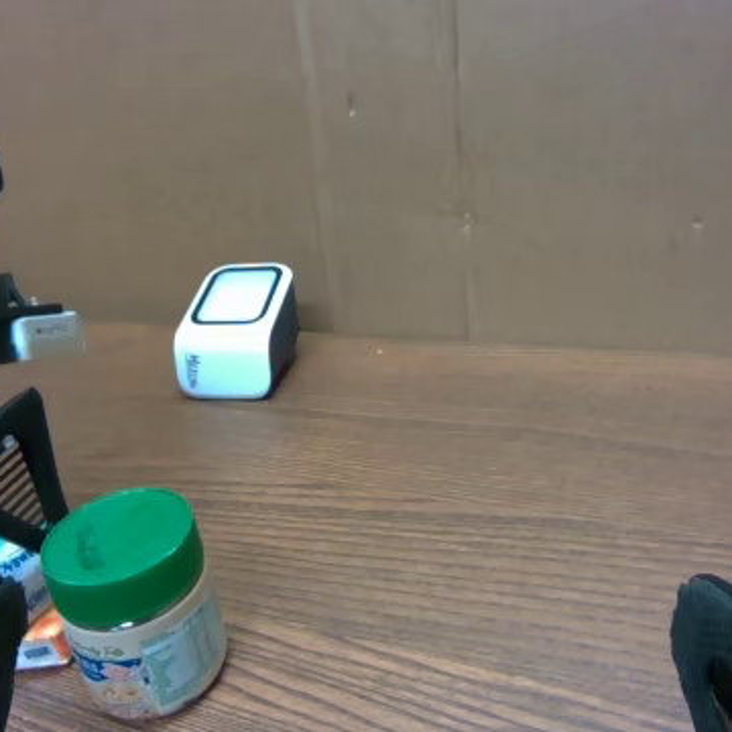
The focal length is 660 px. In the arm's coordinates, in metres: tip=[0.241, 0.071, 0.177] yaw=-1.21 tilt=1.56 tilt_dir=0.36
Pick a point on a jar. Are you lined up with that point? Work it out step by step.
Jar: pixel (129, 578)
Spot straight below the gripper: below the image
Error right in the image ≈ -0.102 m
Error up in the image ≈ 0.127 m
Image right, in the arm's axes = (cos(yaw), sin(yaw)) = (cos(-1.21), sin(-1.21)) = (0.353, -0.936)
Image up, in the arm's axes = (-sin(yaw), cos(yaw)) = (0.936, 0.353)
Move = error right × image right + error up × image up = -0.102 × (0.353, -0.936) + 0.127 × (0.936, 0.353) = (0.083, 0.140) m
Goal = tip + move = (0.241, 0.071) + (0.083, 0.140) = (0.324, 0.211) m
Distance to move = √(0.083² + 0.140²) = 0.163 m
Lined up (within 0.02 m)? 0.163 ≥ 0.02, so no
